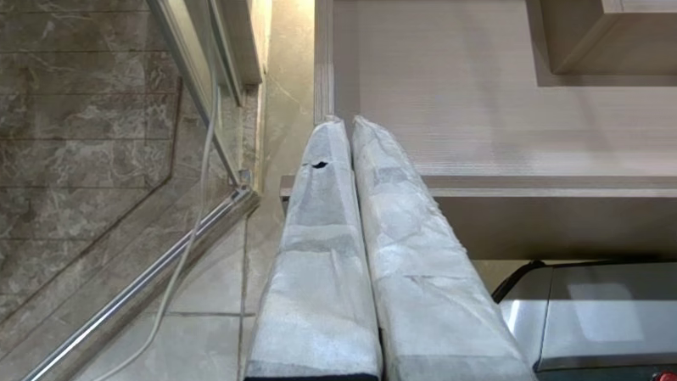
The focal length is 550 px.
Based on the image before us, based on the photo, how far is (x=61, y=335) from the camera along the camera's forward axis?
0.65 metres

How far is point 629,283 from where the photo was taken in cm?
50.7

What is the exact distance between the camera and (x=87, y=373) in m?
0.65

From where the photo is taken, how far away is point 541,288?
1.642 feet

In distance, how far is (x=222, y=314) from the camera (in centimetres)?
69.1

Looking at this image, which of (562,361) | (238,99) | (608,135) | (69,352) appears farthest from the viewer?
(238,99)

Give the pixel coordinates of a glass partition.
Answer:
(164, 3)

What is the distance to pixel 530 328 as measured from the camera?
0.49 meters

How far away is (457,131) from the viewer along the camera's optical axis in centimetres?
53.3

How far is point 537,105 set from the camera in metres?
0.54

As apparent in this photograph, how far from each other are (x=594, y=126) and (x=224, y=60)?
0.40 m

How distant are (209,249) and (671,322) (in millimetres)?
509

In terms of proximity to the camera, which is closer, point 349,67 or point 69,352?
point 349,67

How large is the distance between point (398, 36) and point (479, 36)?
0.08 metres

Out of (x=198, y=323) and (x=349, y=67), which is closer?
(x=349, y=67)

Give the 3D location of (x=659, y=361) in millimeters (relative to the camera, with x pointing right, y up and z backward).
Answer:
(267, -143, -486)

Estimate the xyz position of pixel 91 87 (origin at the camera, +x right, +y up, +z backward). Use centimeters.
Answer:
(-36.1, 14.9, -76.1)

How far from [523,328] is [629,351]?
3.50 inches
